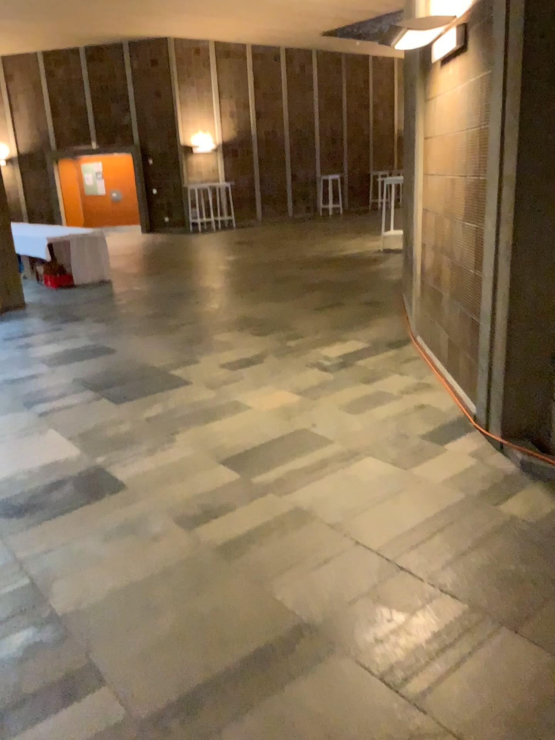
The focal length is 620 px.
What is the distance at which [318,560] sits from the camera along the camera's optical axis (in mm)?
2338

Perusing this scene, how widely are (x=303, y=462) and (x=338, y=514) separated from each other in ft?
1.67

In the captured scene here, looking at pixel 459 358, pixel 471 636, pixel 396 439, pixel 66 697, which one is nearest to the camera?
pixel 66 697

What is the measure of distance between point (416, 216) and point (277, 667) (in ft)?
12.1

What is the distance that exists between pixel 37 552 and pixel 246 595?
91cm

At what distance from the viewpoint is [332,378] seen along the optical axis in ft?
14.0

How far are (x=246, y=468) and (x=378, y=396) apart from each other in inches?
47.8

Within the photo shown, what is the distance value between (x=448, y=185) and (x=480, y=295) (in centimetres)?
98

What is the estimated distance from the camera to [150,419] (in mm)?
3756

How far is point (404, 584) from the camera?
2.19m

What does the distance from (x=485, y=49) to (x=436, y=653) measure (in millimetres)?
2709

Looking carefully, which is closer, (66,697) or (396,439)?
(66,697)

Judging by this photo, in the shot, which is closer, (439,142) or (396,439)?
(396,439)

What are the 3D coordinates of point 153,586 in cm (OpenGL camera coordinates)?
(-44, -81, -224)

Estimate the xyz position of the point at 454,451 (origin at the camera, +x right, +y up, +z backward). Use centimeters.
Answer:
(90, -45, -316)

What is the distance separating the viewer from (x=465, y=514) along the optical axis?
2.58 meters

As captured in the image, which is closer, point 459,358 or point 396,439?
point 396,439

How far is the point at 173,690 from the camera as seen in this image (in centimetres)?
179

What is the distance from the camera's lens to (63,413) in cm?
394

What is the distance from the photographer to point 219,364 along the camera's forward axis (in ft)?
15.3

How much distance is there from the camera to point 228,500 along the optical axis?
2801 millimetres

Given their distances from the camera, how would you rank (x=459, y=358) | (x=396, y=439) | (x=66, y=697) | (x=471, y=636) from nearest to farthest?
1. (x=66, y=697)
2. (x=471, y=636)
3. (x=396, y=439)
4. (x=459, y=358)

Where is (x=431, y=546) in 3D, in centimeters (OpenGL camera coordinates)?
(60, -71, -239)
